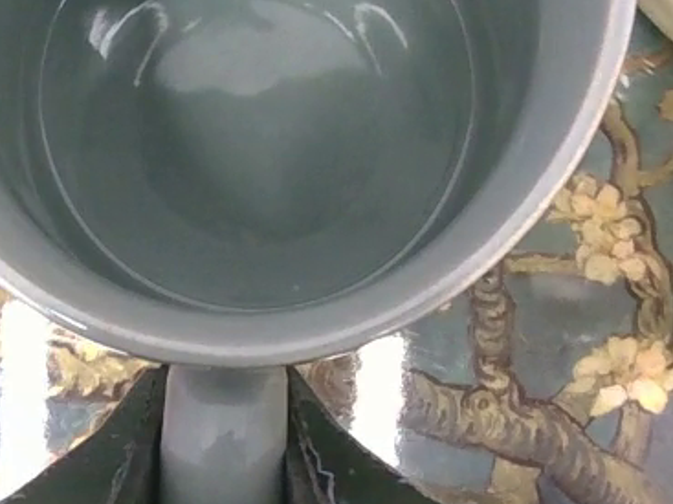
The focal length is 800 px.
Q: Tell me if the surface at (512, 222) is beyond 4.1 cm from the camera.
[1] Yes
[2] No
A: 1
